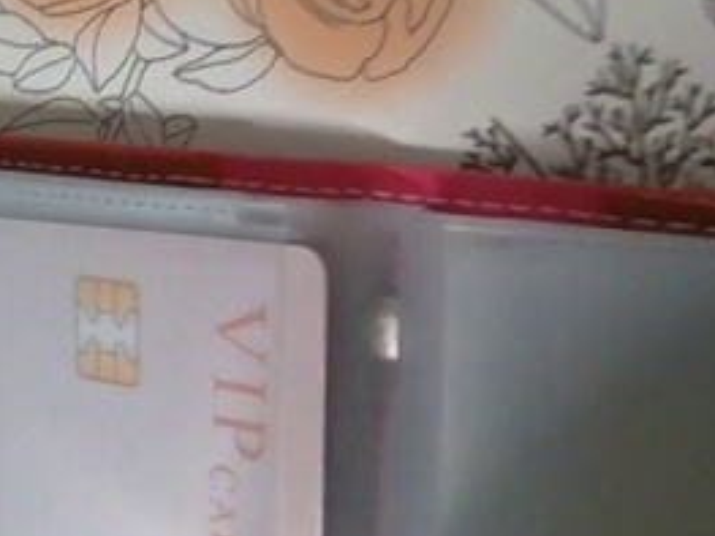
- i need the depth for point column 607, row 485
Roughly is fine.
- 10 cm
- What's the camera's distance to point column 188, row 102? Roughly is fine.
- 12 cm
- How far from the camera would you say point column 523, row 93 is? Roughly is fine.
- 10 cm
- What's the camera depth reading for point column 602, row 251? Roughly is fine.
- 10 cm
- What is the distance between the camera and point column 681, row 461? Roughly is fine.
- 9 cm
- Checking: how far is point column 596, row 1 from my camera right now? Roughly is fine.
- 9 cm
